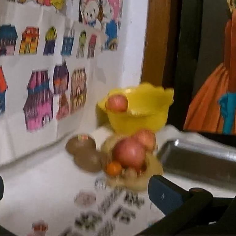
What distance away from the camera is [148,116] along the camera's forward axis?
56.9cm

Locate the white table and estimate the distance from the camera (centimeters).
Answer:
[43,184], 36.8 centimeters

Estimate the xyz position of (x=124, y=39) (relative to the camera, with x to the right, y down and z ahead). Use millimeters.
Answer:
(30, -271, 757)

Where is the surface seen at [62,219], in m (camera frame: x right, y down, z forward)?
(-0.076, 0.148, 0.298)

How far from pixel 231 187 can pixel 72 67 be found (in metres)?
0.45

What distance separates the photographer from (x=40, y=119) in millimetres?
413

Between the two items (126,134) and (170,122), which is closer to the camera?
(126,134)

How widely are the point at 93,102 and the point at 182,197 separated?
54.1cm

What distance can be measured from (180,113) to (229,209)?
988mm

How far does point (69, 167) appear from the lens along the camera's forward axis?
439 mm

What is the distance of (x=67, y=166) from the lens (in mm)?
440

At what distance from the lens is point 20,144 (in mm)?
366

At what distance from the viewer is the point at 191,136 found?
71.4 cm

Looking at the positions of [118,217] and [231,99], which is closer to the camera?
[118,217]

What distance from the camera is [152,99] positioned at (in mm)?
716

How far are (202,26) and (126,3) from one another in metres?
0.41

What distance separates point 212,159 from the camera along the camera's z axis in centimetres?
57.4

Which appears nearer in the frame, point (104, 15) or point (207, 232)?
point (207, 232)
